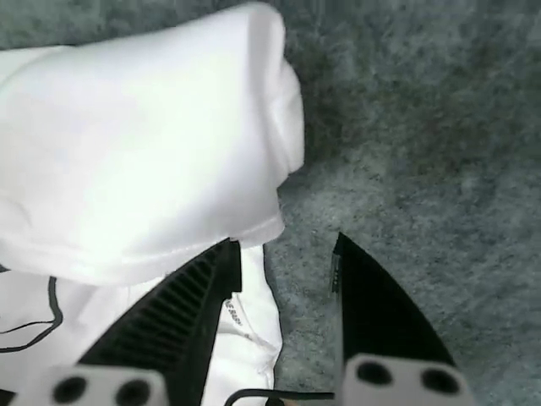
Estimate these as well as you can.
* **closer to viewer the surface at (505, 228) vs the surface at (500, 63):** surface at (500, 63)
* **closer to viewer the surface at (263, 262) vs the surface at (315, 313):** surface at (263, 262)
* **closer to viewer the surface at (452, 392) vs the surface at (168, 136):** surface at (452, 392)
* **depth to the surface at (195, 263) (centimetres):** 11.4
